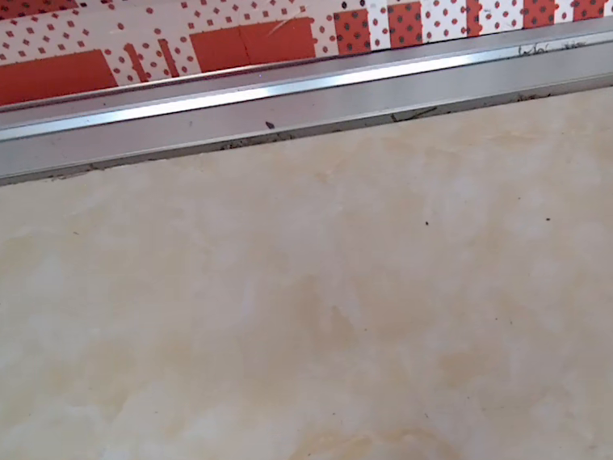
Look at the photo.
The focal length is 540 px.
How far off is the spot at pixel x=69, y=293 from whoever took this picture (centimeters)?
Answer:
26.7 centimeters.
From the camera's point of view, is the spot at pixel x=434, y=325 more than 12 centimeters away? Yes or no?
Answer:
Yes.
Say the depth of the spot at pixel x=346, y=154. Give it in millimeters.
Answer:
280 millimeters.
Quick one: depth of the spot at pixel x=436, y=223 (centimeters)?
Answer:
25.5 centimeters.
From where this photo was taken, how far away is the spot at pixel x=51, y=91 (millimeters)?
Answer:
354 millimeters.
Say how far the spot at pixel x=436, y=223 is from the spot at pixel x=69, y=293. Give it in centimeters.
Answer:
17.1 centimeters.
